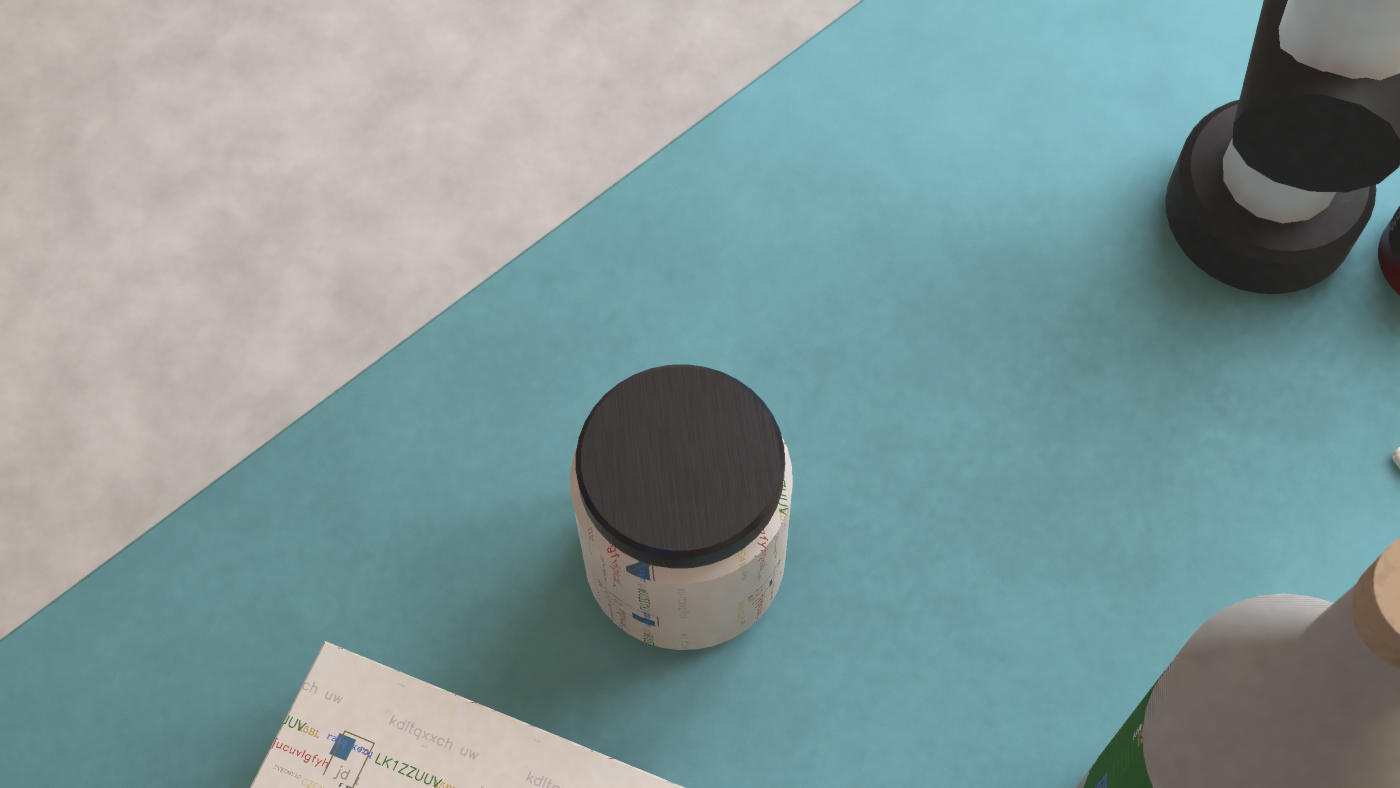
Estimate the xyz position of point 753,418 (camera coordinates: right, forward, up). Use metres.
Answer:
(0.019, 0.670, -0.009)

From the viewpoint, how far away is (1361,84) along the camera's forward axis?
27.05 inches

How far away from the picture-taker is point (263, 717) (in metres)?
0.735

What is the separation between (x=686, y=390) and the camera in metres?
0.675

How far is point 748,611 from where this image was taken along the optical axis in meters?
0.722

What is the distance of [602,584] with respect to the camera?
2.326 ft

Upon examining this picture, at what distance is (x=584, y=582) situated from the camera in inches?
29.80

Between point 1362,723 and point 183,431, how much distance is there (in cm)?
129.2

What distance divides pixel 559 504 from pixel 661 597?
0.104 m

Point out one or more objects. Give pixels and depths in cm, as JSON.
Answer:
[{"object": "jar", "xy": [682, 505], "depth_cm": 65.6}]

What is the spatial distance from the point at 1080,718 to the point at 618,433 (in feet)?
0.721

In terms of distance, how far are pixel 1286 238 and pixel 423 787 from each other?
0.415 m

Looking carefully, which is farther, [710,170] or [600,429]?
[710,170]

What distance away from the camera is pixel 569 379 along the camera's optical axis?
79.5 centimetres

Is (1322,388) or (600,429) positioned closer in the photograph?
(600,429)

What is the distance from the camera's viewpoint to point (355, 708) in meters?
0.683

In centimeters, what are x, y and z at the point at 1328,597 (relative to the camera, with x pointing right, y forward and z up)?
(25.2, 75.1, -8.2)

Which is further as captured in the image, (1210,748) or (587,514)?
(587,514)
